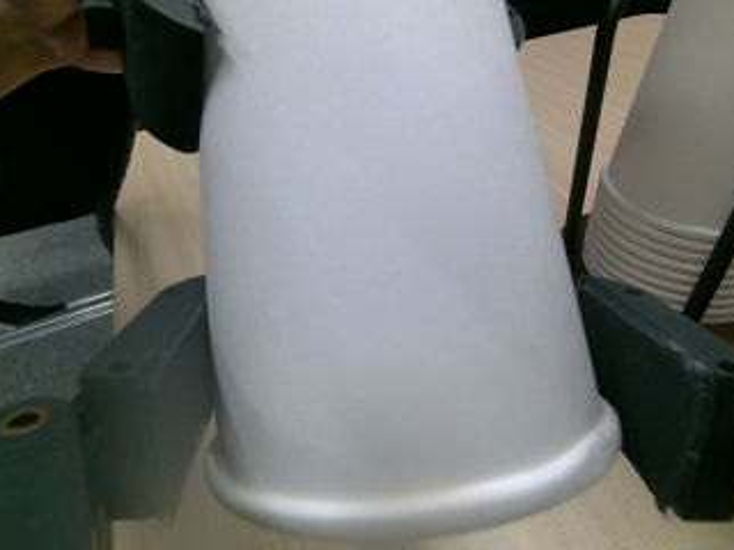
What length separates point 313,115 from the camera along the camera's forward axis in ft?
0.20

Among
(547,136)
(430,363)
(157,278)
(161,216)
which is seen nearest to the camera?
(430,363)

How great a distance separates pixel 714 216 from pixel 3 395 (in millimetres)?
1211

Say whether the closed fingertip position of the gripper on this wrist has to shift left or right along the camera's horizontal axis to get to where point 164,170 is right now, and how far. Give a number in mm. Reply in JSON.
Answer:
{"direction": "left", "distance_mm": 156}

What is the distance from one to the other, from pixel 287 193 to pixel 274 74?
15 millimetres

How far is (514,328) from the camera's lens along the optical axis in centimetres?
6.3

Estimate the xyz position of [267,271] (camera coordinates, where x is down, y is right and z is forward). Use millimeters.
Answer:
(0, -12, 62)

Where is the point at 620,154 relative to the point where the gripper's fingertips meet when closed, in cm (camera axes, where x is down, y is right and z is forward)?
(-5.4, 9.3, 8.4)

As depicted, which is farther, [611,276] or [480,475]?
[611,276]

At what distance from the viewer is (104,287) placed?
1.24 m

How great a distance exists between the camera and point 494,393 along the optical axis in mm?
62

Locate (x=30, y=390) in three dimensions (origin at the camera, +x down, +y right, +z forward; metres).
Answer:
(0.236, -0.684, 0.991)

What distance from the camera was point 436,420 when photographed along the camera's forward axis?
2.38 inches

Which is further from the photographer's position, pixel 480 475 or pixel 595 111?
pixel 595 111

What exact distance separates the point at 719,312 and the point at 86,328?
1214mm

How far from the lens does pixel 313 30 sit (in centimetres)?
6.0

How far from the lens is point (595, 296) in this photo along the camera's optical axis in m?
0.08

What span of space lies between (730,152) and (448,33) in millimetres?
146

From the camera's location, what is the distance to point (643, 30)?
0.49 meters

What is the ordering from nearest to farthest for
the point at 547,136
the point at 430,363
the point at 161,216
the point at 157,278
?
the point at 430,363 < the point at 157,278 < the point at 161,216 < the point at 547,136

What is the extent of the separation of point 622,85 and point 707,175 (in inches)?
11.06

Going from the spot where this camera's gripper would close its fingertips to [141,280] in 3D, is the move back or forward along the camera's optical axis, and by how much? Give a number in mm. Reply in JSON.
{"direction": "forward", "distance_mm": 156}

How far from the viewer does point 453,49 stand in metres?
0.06

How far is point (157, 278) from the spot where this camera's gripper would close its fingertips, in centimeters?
19.7

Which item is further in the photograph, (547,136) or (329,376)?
(547,136)

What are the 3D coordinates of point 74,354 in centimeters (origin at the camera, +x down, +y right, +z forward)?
(17.2, -63.5, 106.1)
